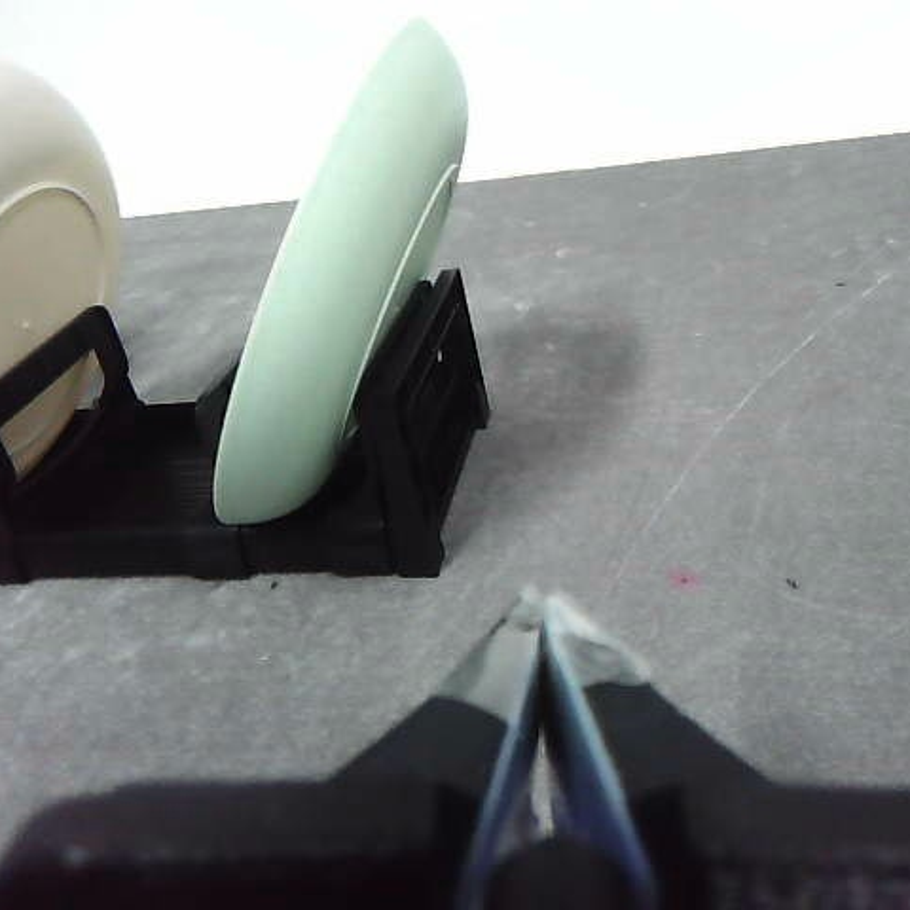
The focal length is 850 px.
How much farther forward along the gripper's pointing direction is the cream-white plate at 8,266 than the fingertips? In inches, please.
About 8.5 in
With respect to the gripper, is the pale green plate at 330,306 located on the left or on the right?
Left
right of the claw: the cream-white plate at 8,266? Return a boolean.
False
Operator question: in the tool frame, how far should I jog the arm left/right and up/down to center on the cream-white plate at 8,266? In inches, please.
Left by 8.0 in and up by 0.8 in
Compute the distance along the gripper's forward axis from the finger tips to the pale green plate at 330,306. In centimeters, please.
About 12.6 cm
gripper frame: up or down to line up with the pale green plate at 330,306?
Up
